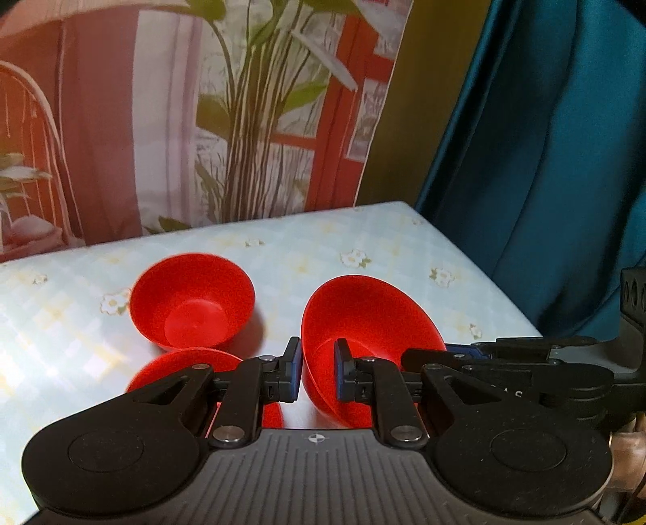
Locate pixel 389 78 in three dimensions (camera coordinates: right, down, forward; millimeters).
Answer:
(122, -326, 422)

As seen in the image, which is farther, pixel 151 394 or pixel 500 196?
pixel 500 196

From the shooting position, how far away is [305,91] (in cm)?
39.5

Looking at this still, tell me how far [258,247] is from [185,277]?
0.430 feet

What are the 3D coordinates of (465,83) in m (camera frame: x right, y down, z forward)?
(0.339, -0.431, 0.527)

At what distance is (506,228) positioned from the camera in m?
0.43

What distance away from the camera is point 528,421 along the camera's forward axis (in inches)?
2.10

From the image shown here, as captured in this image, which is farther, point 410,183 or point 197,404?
point 410,183

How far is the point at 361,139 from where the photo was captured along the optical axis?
495 mm

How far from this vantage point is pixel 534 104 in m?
0.33

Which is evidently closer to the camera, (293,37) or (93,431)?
(93,431)

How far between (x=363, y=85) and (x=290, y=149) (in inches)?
6.49

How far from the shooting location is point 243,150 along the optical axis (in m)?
0.43

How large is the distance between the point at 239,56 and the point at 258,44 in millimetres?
31

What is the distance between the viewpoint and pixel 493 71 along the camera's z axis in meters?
0.47

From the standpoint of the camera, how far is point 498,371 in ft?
0.46

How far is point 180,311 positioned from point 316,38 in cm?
40.7
